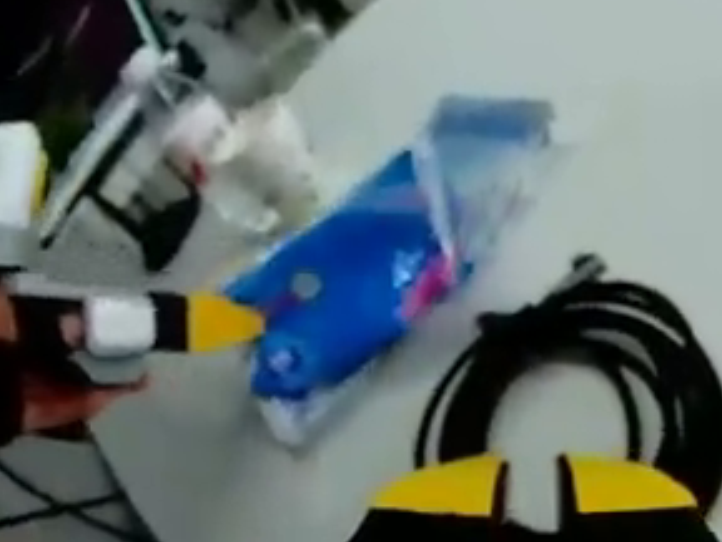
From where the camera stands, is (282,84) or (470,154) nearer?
(470,154)

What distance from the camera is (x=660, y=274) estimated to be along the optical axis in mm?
181

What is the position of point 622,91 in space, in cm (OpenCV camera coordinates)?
(14.4, -10.1, 25.9)

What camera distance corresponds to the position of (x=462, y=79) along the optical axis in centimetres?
39.3

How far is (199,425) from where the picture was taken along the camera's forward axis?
0.339 m

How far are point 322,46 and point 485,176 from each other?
178.4 cm

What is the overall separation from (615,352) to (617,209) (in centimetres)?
7.7

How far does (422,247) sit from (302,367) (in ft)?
0.271

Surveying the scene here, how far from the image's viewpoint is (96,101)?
747mm

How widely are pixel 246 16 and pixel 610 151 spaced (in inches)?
167.79

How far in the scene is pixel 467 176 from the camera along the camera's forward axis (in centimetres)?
27.9

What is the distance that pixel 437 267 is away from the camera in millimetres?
234

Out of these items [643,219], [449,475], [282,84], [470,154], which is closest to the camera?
[449,475]

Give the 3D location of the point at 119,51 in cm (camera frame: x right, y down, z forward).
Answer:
(-33.4, -26.5, 60.4)

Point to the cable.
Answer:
(577, 385)

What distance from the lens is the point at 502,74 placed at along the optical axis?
357 mm

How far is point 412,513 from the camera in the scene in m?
0.083

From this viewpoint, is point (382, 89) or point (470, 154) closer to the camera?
point (470, 154)
